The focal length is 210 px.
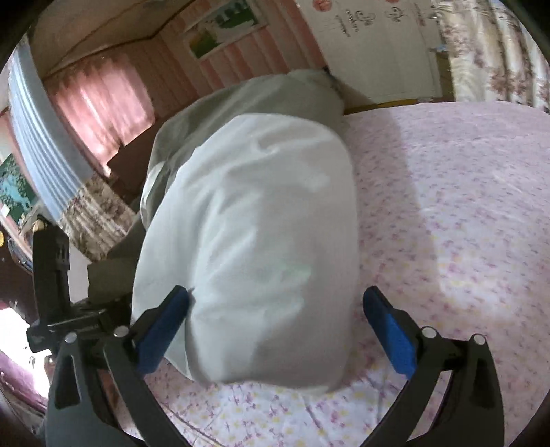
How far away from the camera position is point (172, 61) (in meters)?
2.456

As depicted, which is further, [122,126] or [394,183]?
[122,126]

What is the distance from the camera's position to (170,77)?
257.0 cm

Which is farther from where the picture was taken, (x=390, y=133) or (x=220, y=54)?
(x=220, y=54)

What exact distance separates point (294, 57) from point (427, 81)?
1863 mm

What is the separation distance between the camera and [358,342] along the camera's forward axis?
0.129 meters

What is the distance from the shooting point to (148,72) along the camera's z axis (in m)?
2.188

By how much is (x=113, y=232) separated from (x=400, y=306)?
1503 millimetres

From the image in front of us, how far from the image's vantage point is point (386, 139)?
27.4 centimetres

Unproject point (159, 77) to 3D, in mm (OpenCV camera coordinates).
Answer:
(-1918, -2456, 2394)

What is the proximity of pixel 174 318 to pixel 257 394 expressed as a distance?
0.348ft

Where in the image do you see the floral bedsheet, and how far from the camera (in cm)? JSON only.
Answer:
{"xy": [447, 213], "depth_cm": 15.4}

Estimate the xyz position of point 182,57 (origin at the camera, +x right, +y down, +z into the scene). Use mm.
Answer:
(-1637, -2947, 2482)

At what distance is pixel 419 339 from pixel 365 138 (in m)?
0.318

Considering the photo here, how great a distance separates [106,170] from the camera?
6.482ft

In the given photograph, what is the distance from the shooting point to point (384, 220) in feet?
0.632

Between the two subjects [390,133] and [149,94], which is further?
[149,94]

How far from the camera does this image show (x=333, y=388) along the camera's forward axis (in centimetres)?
11.3
